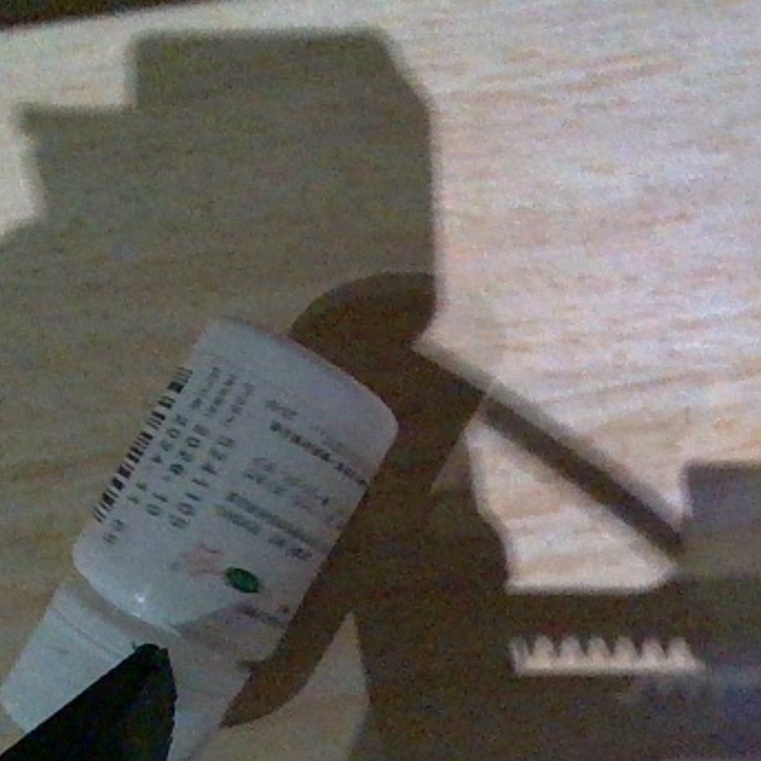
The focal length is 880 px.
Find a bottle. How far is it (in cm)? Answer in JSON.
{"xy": [224, 507], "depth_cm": 10.4}
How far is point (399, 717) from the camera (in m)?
0.129
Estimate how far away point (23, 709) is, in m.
0.114
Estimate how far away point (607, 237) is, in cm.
14.0
